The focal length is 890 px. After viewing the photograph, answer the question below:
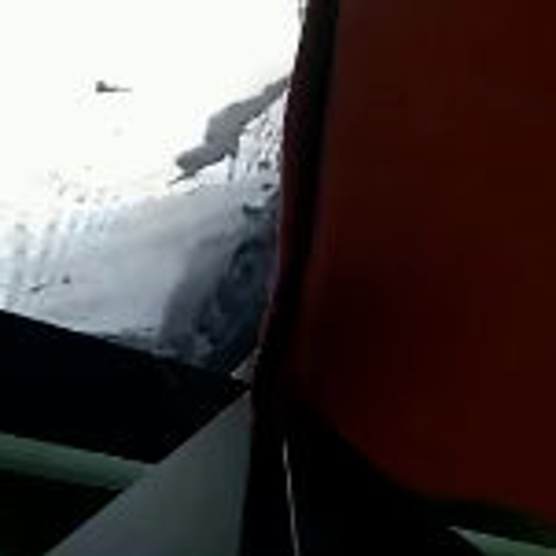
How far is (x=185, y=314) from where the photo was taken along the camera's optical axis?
0.337 meters

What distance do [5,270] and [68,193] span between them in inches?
1.32

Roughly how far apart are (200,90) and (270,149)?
3.8 centimetres

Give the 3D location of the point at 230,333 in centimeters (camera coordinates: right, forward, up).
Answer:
(-1.9, 35.1, -2.2)

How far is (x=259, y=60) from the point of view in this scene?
30.1 cm

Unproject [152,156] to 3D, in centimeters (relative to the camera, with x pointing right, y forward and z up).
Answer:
(-4.3, 30.1, 4.2)

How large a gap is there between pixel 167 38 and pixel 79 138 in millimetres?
43

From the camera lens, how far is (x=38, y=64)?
26.7 centimetres

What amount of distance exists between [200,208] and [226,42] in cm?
6.1

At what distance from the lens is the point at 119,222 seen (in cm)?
30.7

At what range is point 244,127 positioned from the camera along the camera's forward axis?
0.312 m

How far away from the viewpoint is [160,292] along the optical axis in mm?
327

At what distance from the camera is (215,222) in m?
0.325

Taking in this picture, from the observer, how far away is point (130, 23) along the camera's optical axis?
27.3 centimetres

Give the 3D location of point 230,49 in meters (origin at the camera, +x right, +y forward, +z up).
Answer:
(-0.016, 0.294, 0.076)

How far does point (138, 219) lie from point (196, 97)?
0.047 metres

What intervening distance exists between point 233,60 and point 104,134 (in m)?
0.050

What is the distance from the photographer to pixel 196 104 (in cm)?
29.9
